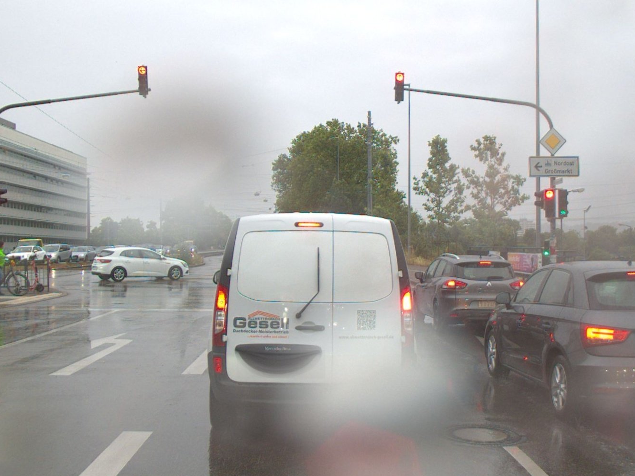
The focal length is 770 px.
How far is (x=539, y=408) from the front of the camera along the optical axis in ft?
24.4

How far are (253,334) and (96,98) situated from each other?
18933 mm

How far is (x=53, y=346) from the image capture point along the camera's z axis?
1198 centimetres

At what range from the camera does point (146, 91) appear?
23085 millimetres

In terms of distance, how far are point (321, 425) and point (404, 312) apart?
3.53ft

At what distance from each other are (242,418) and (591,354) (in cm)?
298

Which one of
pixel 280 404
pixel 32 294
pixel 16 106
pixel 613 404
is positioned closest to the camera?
pixel 280 404

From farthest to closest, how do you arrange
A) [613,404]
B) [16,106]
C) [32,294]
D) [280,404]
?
[32,294]
[16,106]
[613,404]
[280,404]

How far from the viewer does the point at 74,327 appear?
1492 centimetres

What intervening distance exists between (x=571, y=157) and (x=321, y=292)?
19154 mm

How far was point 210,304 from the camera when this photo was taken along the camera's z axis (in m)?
6.15

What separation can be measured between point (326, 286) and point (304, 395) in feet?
2.74

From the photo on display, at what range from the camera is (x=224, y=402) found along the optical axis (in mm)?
6099

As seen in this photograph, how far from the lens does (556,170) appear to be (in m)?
23.4

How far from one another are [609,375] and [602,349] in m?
0.22

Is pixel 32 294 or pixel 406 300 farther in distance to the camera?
pixel 32 294

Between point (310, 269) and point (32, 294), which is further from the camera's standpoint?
point (32, 294)

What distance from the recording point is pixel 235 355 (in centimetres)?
615

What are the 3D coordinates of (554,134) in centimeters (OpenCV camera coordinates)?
(727, -303, 2351)

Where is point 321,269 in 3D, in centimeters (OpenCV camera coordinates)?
(3, 24, 614)

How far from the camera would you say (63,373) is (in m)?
9.36

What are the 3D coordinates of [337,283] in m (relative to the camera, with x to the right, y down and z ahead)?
(0.16, 0.35, 6.12)

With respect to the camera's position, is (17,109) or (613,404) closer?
(613,404)
